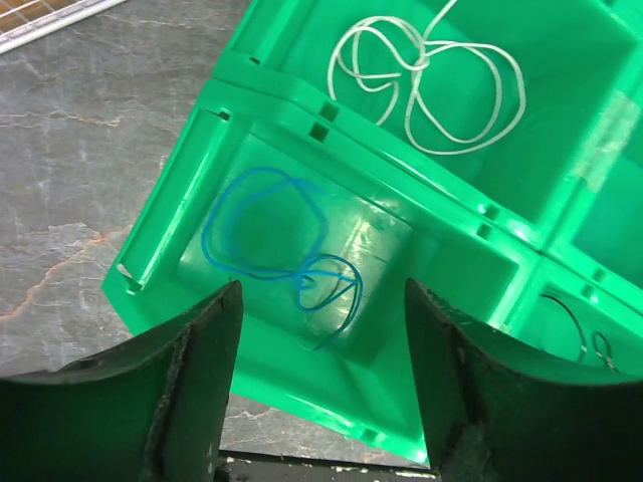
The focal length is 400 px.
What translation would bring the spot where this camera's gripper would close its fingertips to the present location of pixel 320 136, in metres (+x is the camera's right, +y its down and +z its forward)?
(0.000, -0.063, 0.012)

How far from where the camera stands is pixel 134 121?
218 millimetres

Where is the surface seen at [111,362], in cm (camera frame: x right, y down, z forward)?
(-4.3, 2.4, 7.7)

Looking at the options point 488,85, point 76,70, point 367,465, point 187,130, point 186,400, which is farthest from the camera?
point 367,465

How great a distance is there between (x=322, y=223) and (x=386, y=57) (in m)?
0.107

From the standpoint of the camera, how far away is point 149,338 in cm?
9.3

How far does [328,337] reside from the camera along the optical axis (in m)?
0.256

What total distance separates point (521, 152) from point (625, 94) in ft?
0.175

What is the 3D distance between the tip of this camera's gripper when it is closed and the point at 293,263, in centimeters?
9.7

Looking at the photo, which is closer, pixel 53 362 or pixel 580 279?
pixel 580 279

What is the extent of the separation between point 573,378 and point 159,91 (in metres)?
0.231

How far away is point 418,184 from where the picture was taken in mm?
172

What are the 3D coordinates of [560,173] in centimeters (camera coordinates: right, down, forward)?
(11.3, -3.3, 19.0)

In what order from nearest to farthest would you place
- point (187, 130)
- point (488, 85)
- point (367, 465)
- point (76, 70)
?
point (187, 130) → point (76, 70) → point (488, 85) → point (367, 465)

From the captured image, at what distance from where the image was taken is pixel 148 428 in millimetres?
72

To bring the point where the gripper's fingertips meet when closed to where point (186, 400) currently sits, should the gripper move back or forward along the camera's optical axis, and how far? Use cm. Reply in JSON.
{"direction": "back", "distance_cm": 5.7}

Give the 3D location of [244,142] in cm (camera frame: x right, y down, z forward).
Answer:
(-4.8, -5.8, 22.8)

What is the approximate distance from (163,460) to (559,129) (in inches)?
8.92

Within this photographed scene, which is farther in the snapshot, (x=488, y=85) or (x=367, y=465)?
(x=367, y=465)

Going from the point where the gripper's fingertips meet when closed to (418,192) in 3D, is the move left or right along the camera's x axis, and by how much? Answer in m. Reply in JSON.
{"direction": "right", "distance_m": 0.042}

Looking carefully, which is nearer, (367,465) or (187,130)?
(187,130)

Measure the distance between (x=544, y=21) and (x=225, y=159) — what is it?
18.2cm

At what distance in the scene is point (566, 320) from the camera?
0.291m

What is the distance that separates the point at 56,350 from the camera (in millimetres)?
226

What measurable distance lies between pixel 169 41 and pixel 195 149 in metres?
0.078

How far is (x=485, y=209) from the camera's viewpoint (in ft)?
0.598

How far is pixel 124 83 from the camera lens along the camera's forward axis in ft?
0.704
